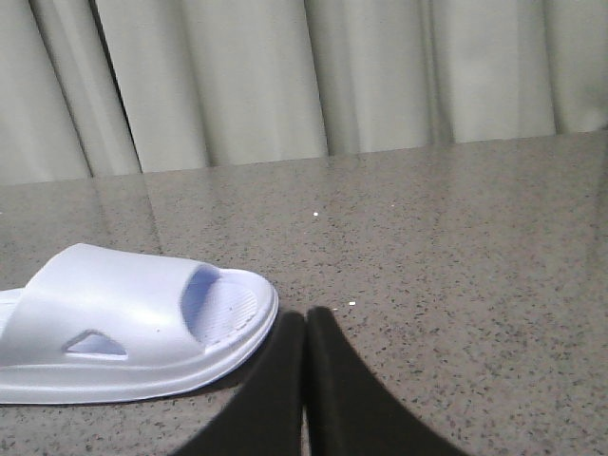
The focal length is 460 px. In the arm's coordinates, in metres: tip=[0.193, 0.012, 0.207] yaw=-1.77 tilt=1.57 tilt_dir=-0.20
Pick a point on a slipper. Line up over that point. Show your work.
Slipper: pixel (108, 325)
Spot straight below the gripper: below the image
Error right in the image ≈ -0.104 m
Error up in the image ≈ 0.101 m
Image right, in the arm's axes = (cos(yaw), sin(yaw)) = (cos(-1.77), sin(-1.77)) = (-0.198, -0.980)
Image up, in the arm's axes = (-sin(yaw), cos(yaw)) = (0.980, -0.198)
Move = error right × image right + error up × image up = -0.104 × (-0.198, -0.980) + 0.101 × (0.980, -0.198) = (0.120, 0.082) m
Goal = tip + move = (0.193, 0.012) + (0.120, 0.082) = (0.313, 0.094) m
Distance to move = √(0.120² + 0.082²) = 0.145 m
Lined up before the move (within 0.02 m)? 0.145 ≥ 0.02, so no
